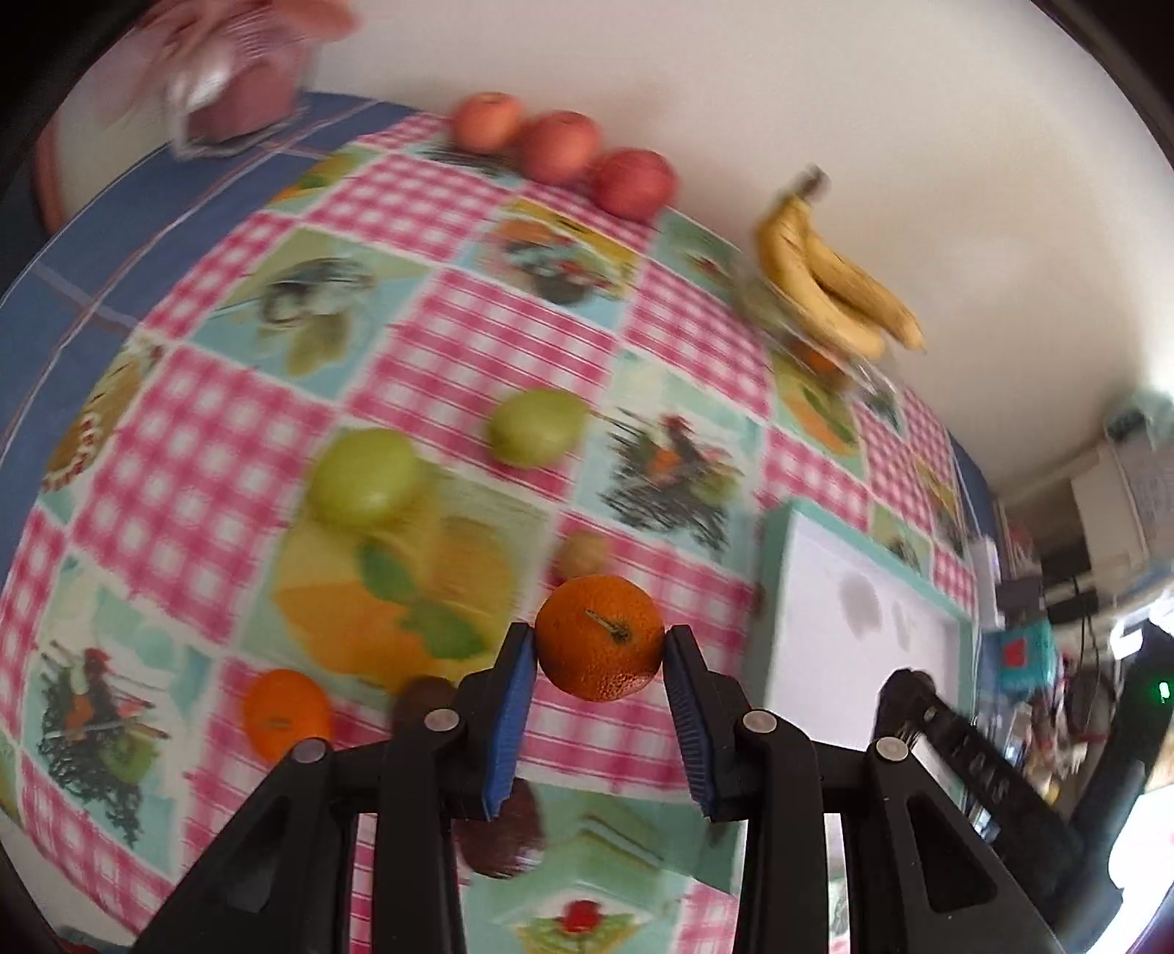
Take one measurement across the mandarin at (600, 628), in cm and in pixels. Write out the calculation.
Real span ≈ 3.5 cm
Endpoints: (600, 574), (600, 702)
Apparent span = 702 - 574 = 128 px
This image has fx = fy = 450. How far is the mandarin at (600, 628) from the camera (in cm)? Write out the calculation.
Depth = focal length · real span / apparent span = 450 · 3.5 / 128 = 12.3 cm
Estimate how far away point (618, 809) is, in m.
0.180
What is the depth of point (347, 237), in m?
0.222
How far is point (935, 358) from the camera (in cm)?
44.2
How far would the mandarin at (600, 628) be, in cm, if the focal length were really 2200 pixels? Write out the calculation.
Depth = focal length · real span / apparent span = 2200 · 3.5 / 128 = 60.2 cm
